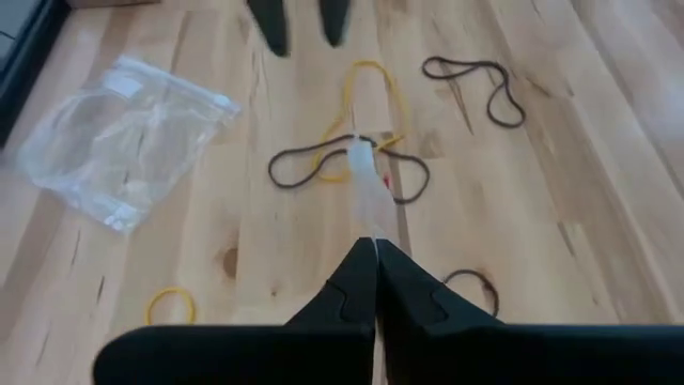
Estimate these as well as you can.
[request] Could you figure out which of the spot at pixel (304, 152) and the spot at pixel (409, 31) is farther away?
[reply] spot at pixel (409, 31)
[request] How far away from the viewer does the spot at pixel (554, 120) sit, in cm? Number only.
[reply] 31.3
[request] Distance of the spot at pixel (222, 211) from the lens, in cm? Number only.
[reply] 28.1
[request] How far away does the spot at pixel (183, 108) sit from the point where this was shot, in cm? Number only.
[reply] 33.1
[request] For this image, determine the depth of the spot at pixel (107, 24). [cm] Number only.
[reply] 39.7
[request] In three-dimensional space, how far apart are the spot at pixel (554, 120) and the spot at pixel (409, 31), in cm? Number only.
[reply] 17.3
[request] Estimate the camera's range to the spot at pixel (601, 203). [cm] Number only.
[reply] 27.3
